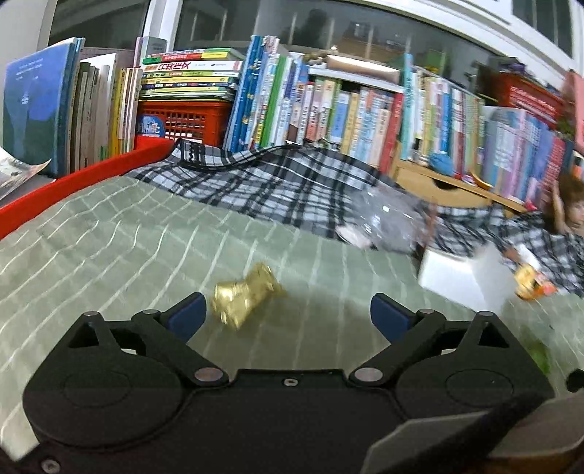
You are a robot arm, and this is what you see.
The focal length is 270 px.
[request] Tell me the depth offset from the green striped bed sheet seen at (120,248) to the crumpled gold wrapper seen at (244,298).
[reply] -1.5 inches
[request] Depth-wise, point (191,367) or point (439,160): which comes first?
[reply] point (191,367)
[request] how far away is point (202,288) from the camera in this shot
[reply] 8.7 inches
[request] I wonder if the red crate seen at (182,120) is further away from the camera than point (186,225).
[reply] yes
